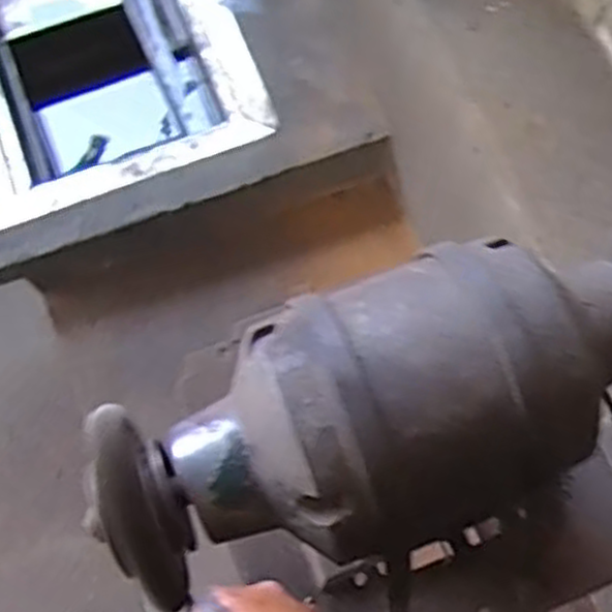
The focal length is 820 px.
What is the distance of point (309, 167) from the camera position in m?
1.484

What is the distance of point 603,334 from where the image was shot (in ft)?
1.637

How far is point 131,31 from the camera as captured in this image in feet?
5.587

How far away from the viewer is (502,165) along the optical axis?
3.523ft

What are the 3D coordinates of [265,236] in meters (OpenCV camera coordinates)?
(-0.075, -0.131, 1.549)

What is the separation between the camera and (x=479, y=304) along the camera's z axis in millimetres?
453

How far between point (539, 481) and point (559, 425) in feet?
0.126

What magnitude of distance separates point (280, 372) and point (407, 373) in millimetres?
70

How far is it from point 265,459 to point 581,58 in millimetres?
819

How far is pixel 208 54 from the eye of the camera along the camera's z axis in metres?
1.590

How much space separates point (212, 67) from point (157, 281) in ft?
1.392

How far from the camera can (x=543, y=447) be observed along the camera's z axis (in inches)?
18.11

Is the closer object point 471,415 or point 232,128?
point 471,415

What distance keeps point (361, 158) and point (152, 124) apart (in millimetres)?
531

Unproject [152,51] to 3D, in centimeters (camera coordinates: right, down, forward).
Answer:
(-31.5, -52.8, 173.0)

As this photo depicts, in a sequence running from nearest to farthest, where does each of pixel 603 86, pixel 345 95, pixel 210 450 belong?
1. pixel 210 450
2. pixel 603 86
3. pixel 345 95

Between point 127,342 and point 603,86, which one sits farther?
point 127,342

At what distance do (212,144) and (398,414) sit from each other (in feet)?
3.728

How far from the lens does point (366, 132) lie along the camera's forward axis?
1475 mm

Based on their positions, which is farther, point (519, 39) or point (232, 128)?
point (232, 128)

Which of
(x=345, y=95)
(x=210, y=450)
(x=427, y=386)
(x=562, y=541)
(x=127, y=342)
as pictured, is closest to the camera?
(x=427, y=386)

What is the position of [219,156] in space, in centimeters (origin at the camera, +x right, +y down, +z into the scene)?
(-15.3, -26.9, 149.4)

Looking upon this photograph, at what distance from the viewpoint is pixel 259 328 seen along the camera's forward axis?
494mm
